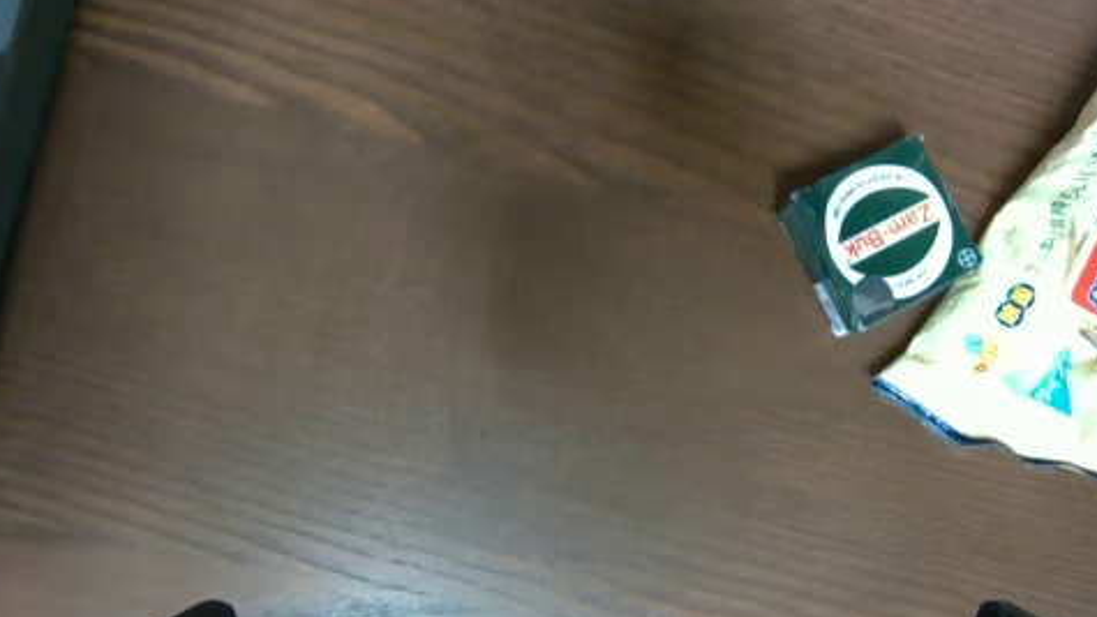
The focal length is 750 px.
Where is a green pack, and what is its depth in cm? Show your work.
Position in the image: (871, 220)
Opposite edges: (806, 271), (949, 201)
Size in the image = sqrt((949 - 806)^2 + (271 - 201)^2) = 159 px
Physical size: about 6.5 cm
Depth = focal length * physical size / size in the image = 750 * 6.5 / 159 = 30.7 cm
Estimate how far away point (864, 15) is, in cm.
33.7
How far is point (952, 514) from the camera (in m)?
0.328
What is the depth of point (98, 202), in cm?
29.0
